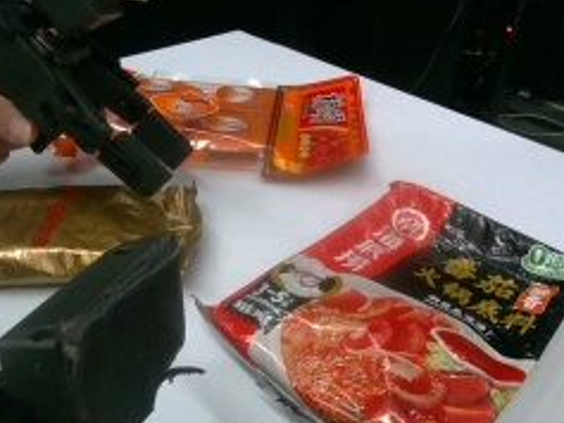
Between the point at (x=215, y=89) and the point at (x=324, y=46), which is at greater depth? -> The point at (x=324, y=46).
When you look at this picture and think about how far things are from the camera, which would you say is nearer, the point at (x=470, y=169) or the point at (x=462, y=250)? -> The point at (x=462, y=250).
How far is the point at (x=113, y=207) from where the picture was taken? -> 343 millimeters.
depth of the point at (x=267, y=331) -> 244 millimeters.
